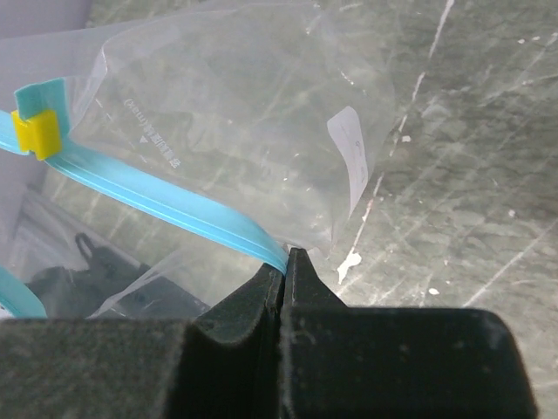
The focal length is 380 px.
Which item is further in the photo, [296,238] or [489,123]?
[296,238]

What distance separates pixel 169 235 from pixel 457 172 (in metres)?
0.346

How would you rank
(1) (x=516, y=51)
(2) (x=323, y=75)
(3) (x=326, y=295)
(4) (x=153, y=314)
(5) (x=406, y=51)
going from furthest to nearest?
(4) (x=153, y=314) → (2) (x=323, y=75) → (5) (x=406, y=51) → (1) (x=516, y=51) → (3) (x=326, y=295)

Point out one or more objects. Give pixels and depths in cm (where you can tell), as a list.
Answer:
- bag [234,105]: 43.4 cm
- zipper [156,196]

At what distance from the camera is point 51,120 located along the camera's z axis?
0.127m

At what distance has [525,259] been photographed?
298mm

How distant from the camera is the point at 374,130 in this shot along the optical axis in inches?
14.30

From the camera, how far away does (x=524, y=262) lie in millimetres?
298

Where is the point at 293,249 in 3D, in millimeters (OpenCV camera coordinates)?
(5, 14, 138)

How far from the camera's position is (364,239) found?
365 mm

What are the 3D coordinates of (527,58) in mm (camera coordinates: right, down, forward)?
(207, -126, 299)

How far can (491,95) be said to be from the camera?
0.312m

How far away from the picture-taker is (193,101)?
1.476 ft

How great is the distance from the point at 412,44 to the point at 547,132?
0.142 meters

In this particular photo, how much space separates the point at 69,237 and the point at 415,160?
50.5 centimetres

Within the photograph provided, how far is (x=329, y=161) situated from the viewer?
1.266ft

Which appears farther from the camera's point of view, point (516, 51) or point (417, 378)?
point (516, 51)
